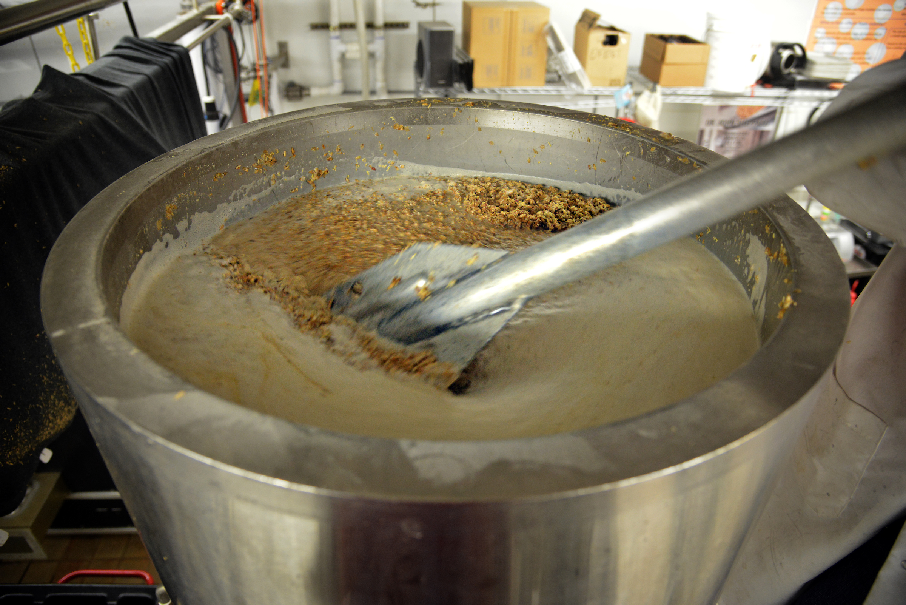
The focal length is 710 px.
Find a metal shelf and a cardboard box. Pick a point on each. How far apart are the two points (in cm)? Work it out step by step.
Metal shelf: pixel (668, 93), depth ≈ 312.3 cm
Cardboard box: pixel (601, 50), depth ≈ 297.7 cm
Offset in the image plane ≈ 35.2 cm
Depth offset = 312.3 - 297.7 = 14.6 cm
Distance = sqrt(offset in the image plane^2 + depth offset^2) = sqrt(35.2^2 + 14.6^2) = 38.1 cm
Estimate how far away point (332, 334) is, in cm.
120.2
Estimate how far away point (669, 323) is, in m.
1.201
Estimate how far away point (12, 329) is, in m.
1.378
